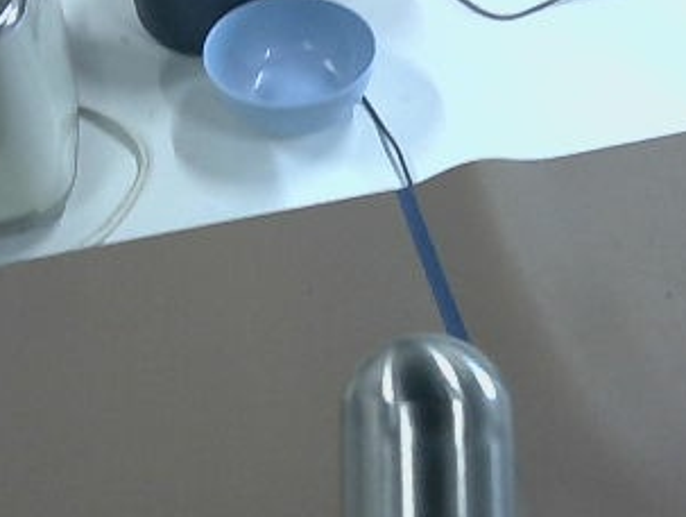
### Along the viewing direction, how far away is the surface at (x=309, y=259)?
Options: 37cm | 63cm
63cm

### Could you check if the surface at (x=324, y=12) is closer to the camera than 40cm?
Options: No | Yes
No

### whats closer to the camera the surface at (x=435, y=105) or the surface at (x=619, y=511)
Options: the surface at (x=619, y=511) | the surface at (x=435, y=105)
the surface at (x=619, y=511)

